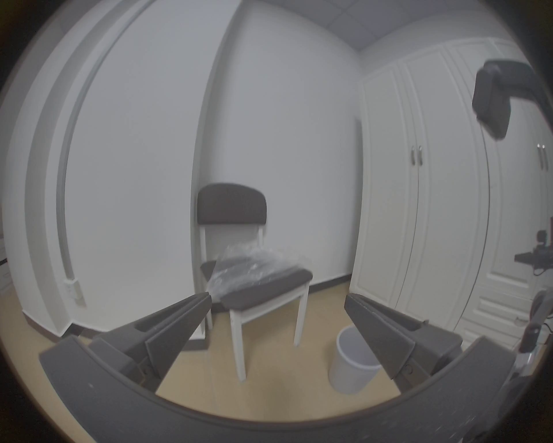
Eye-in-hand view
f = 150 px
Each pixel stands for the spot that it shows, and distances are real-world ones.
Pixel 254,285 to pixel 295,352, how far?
around 49.6 cm
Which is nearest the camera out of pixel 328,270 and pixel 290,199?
pixel 290,199
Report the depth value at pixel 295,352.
around 59.9 cm
